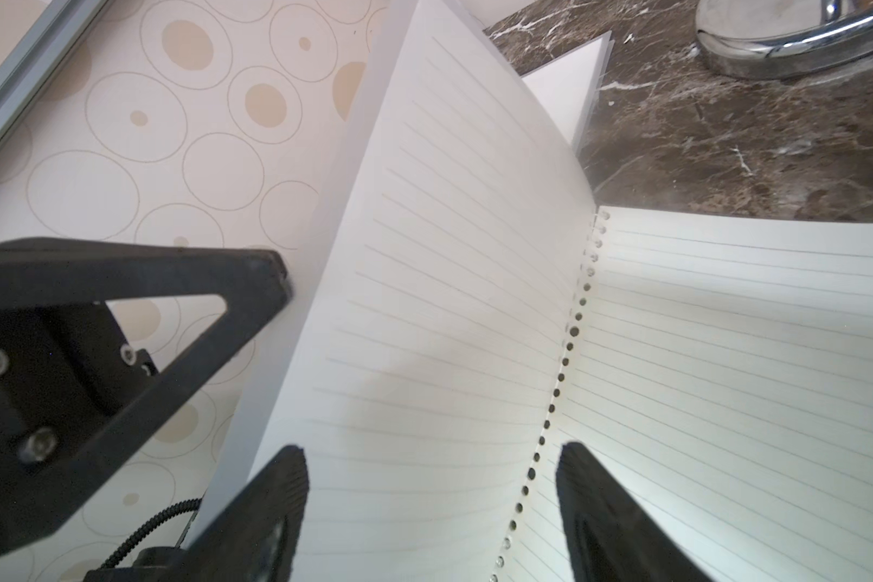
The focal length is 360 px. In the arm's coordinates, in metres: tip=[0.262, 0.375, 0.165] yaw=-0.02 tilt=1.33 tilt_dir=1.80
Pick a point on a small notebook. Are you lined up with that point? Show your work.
Small notebook: pixel (500, 320)
Where the gripper would land if lowered vertically: (659, 537)
Error right in the image ≈ -0.011 m
Error up in the image ≈ 0.074 m
Image right, in the arm's axes = (cos(yaw), sin(yaw)) = (cos(-0.02), sin(-0.02)) = (1.000, -0.020)
Image up, in the arm's axes = (-sin(yaw), cos(yaw)) = (0.020, 1.000)
Move = error right × image right + error up × image up = -0.011 × (1.000, -0.020) + 0.074 × (0.020, 1.000) = (-0.010, 0.074) m
Target = tip + move = (0.262, 0.375) + (-0.010, 0.074) = (0.252, 0.449) m
Length of the move = √((-0.010)² + 0.074²) = 0.075 m
Lined up (within 0.02 m)? 0.075 ≥ 0.02, so no
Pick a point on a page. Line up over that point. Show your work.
Page: pixel (757, 388)
Where the gripper would land if lowered vertically: (659, 537)
Error right in the image ≈ 0.064 m
Error up in the image ≈ 0.047 m
Image right, in the arm's axes = (cos(yaw), sin(yaw)) = (cos(-0.02), sin(-0.02)) = (1.000, -0.020)
Image up, in the arm's axes = (-sin(yaw), cos(yaw)) = (0.020, 1.000)
Move = error right × image right + error up × image up = 0.064 × (1.000, -0.020) + 0.047 × (0.020, 1.000) = (0.065, 0.046) m
Target = tip + move = (0.262, 0.375) + (0.065, 0.046) = (0.327, 0.421) m
Length of the move = √(0.065² + 0.046²) = 0.080 m
Lined up before the move (within 0.02 m)? 0.080 ≥ 0.02, so no
